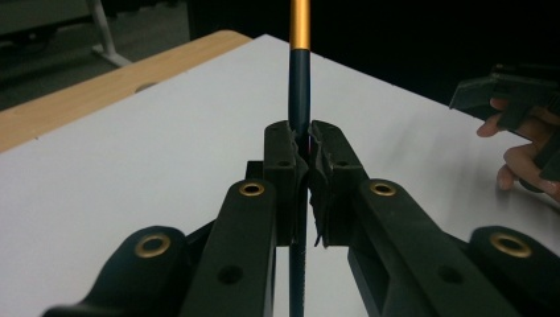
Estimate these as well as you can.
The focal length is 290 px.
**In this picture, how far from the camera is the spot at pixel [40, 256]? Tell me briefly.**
Approximately 210 mm.

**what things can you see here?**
gripper, dark and gold stick, white-topped table, a hand, dark tool

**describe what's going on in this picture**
a black gripper is holding a thin dark stick with a gold section upright over a white-covered table, with someone's hand at the right edge.

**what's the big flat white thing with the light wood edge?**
it's a table with a white surface.

